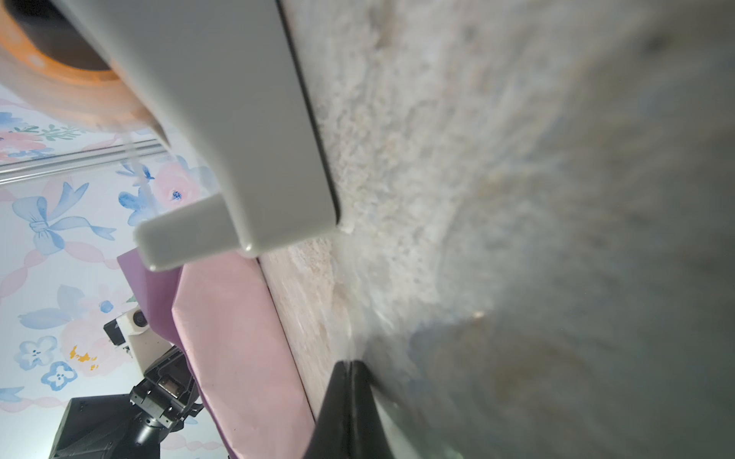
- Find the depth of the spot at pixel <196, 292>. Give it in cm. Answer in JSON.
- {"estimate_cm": 21.1}
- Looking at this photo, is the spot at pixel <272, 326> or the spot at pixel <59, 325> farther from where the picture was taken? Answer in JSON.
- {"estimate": "spot at pixel <59, 325>"}
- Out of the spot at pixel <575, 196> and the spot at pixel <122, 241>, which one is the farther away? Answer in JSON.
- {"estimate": "spot at pixel <122, 241>"}
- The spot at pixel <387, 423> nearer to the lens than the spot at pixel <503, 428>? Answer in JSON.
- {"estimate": false}
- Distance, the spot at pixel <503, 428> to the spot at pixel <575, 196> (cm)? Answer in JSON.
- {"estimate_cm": 3.9}
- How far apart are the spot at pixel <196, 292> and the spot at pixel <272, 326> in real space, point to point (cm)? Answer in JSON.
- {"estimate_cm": 7.4}
